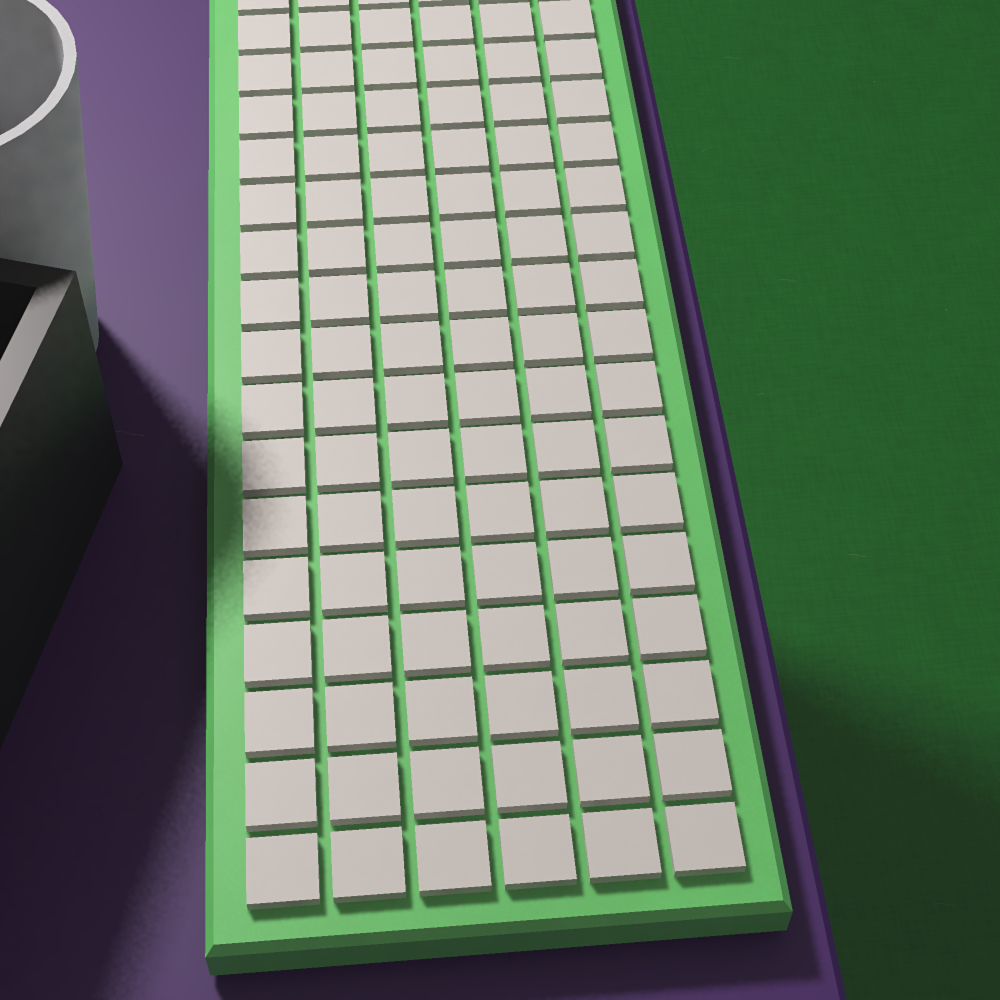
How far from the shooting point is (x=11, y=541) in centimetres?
43.8

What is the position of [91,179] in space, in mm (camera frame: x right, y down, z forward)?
(-124, -97, 572)

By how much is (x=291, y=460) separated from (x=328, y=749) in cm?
8.5

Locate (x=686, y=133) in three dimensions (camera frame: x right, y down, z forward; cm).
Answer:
(17.7, -34.8, 178.9)

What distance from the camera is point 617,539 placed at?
477mm

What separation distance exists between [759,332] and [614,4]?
1052mm

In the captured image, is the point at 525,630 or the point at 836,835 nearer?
the point at 525,630

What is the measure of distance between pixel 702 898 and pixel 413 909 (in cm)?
6.4

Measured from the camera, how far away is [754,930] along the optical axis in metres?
0.426

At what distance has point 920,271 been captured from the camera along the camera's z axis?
1.685 metres

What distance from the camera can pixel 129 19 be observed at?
0.617 metres

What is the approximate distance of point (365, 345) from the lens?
0.511 meters

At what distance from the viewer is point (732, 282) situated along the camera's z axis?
167.4cm

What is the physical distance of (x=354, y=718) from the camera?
442 millimetres

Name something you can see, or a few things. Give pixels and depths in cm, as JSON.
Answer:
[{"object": "keyboard", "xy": [457, 506], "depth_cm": 48.3}]

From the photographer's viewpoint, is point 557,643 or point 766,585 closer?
point 557,643

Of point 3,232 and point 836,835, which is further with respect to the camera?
point 836,835

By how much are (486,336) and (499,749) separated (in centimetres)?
12.8
